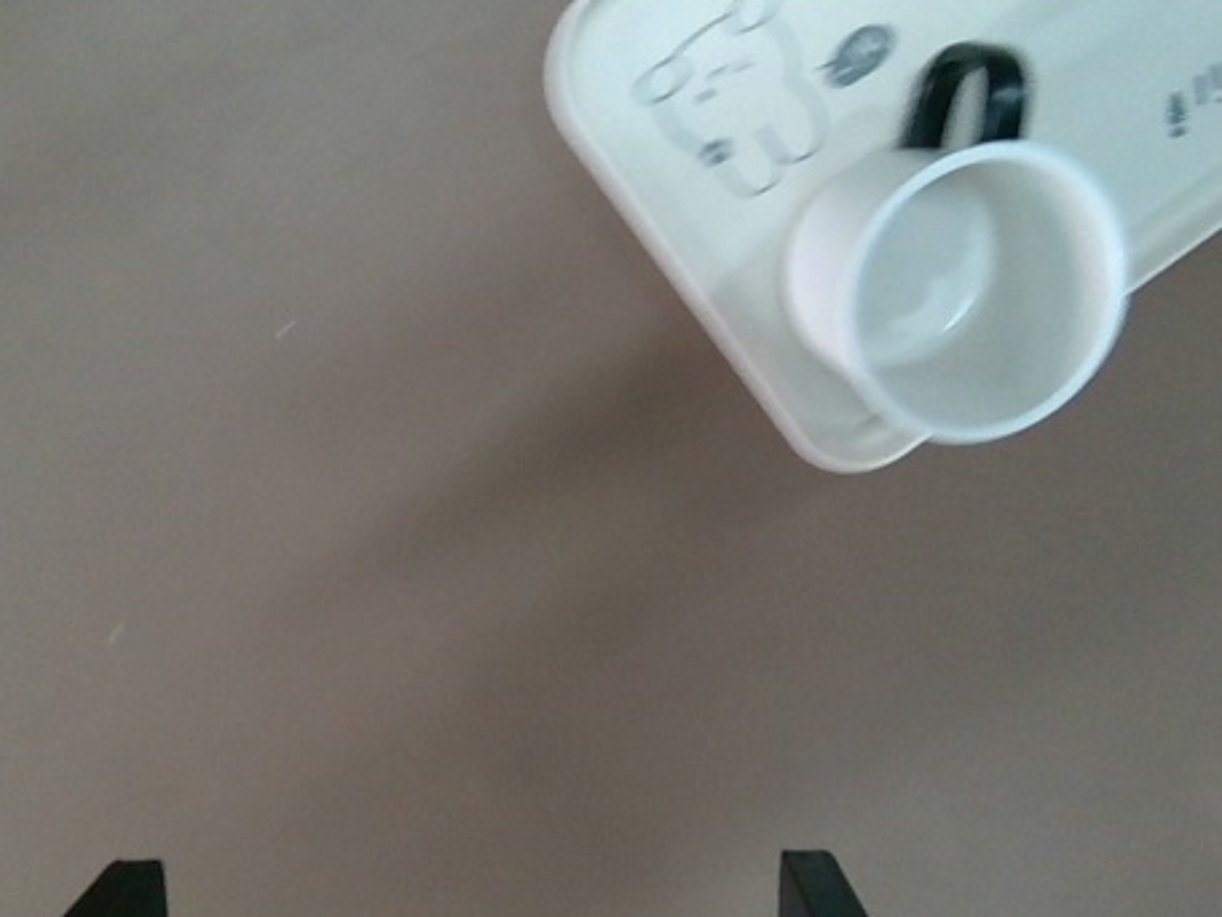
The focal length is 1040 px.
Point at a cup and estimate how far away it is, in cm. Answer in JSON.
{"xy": [955, 274], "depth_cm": 41.4}
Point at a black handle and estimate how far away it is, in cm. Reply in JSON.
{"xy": [1003, 100], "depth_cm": 33.8}
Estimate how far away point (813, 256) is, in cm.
37.7
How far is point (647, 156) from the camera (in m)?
0.392
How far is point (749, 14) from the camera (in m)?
0.379
